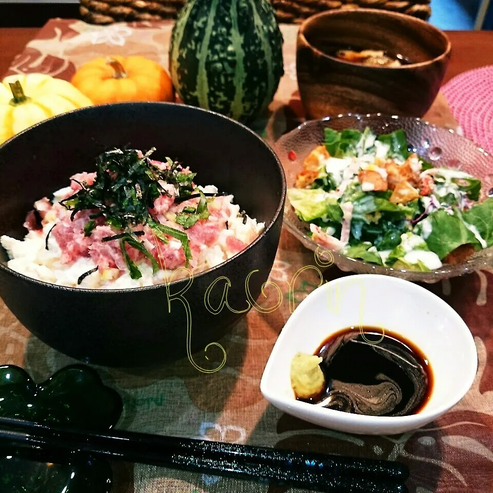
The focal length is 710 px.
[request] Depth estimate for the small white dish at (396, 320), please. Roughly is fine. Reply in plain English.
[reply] The z-distance from the camera to the small white dish at (396, 320) is 15in.
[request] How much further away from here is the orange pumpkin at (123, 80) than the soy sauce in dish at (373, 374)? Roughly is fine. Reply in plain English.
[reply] The orange pumpkin at (123, 80) is more remote from the camera than the soy sauce in dish at (373, 374) by 6in.
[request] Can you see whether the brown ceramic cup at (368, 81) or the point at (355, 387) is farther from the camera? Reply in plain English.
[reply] Of the pair the brown ceramic cup at (368, 81) and the point at (355, 387), the one farther out is the brown ceramic cup at (368, 81).
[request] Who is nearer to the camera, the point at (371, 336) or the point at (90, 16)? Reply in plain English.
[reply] Between the point at (371, 336) and the point at (90, 16), the one that comes first in depth is the point at (371, 336).
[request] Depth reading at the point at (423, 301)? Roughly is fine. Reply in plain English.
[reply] In this image, the depth of the point at (423, 301) is roughly 14in.
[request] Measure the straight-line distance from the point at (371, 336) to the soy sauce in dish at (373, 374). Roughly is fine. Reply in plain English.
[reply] A string stretched from the point at (371, 336) to the soy sauce in dish at (373, 374) would measure 1in.
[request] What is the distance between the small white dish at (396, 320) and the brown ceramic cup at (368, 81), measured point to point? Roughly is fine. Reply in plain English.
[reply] Measured point to point, the small white dish at (396, 320) and the brown ceramic cup at (368, 81) are 7in apart.
